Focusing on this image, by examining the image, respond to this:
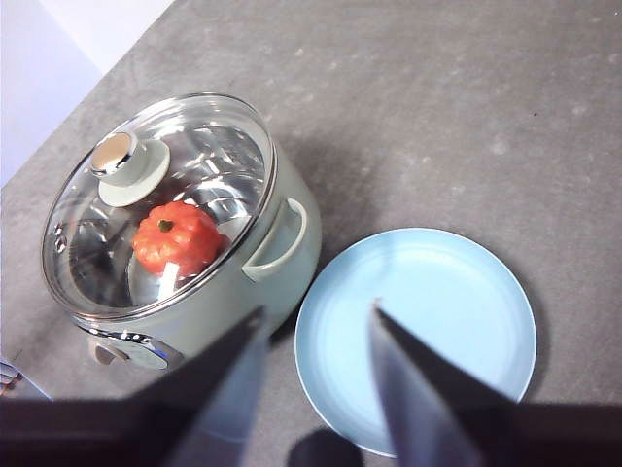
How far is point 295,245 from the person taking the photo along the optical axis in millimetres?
335

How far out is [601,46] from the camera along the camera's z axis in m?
0.491

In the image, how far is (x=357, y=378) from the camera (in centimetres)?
38.6

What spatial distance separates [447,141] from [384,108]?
106mm

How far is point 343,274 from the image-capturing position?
0.435m

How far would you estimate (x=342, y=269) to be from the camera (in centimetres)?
43.4

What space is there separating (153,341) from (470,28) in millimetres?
539

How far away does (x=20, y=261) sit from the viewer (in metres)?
0.642

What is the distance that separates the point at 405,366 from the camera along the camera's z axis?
9.3 cm

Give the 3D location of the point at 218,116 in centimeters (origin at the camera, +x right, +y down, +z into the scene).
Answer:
(-10.0, -11.5, 43.5)

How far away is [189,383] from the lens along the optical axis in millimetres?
84

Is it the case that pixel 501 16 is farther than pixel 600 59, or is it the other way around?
pixel 501 16

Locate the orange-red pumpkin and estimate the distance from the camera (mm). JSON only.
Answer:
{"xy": [178, 236], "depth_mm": 404}

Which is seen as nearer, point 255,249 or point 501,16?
point 255,249

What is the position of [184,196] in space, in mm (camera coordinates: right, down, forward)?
(-153, -41, 497)

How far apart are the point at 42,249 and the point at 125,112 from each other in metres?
0.465

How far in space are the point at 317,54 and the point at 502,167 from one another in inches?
14.08

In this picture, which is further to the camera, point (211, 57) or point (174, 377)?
point (211, 57)
